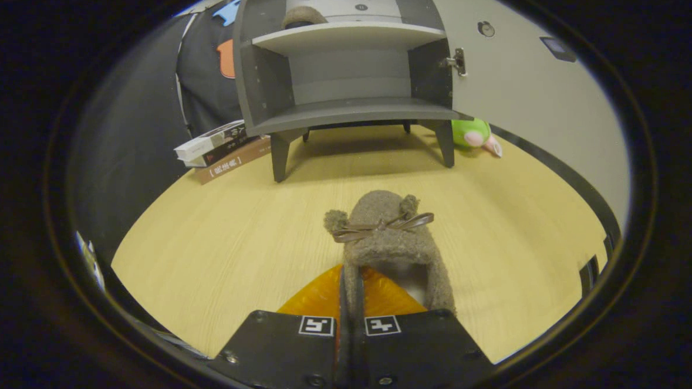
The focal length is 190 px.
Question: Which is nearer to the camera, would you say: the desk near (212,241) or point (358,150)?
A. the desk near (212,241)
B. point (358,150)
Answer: A.

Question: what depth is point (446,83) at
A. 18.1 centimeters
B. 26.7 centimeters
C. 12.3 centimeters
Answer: B.

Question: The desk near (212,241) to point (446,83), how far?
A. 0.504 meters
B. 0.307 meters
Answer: A.

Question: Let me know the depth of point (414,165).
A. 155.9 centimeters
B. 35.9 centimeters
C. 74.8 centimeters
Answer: B.

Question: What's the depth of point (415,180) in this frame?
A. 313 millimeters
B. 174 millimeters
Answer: A.

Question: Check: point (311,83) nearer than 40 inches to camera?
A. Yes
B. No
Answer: A.

